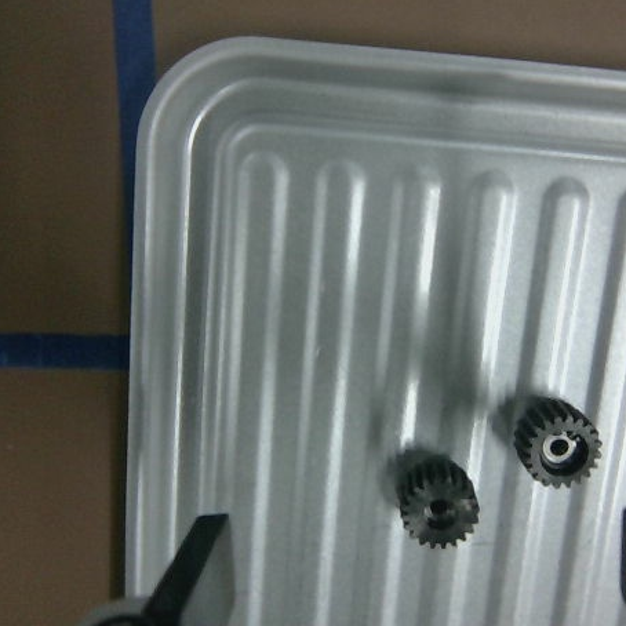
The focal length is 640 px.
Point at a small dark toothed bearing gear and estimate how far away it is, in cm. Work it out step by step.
Position in the image: (557, 443)
Edges: (517, 422), (594, 465)
Size in pixels = √((594 − 517)² + (465 − 422)²) = 88 px
Real size ≈ 2.3 cm
Distance = focal length × real size / size in pixels = 640 × 2.3 / 88 = 16.7 cm
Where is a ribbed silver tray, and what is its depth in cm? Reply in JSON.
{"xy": [392, 243], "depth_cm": 17.0}
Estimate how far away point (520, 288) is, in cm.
17.2
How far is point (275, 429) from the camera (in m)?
0.179
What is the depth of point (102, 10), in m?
0.162
